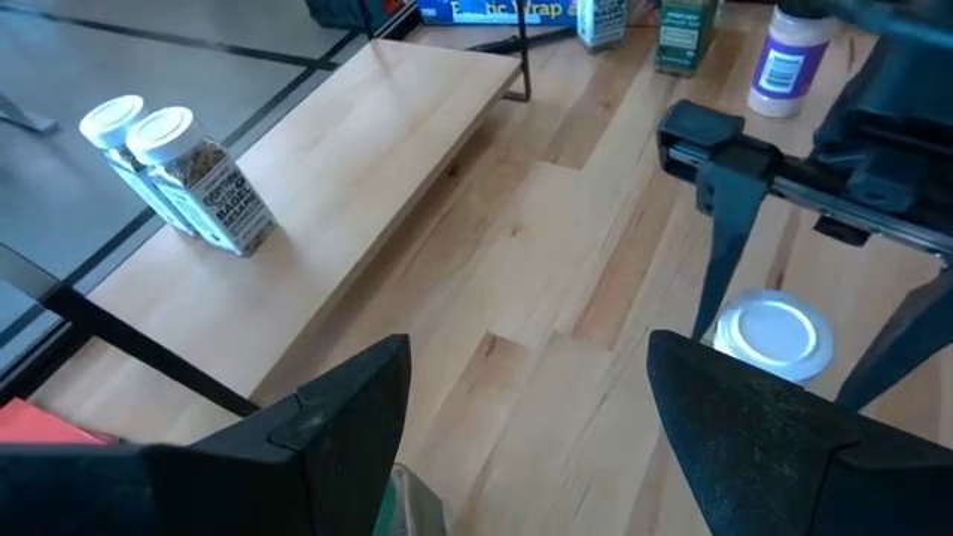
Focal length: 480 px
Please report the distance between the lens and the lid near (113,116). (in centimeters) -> 32.8 cm
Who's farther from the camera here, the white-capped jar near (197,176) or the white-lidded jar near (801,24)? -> The white-lidded jar
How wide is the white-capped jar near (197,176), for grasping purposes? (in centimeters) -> 5.1 cm
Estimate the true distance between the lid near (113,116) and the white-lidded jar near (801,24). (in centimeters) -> 51.1 cm
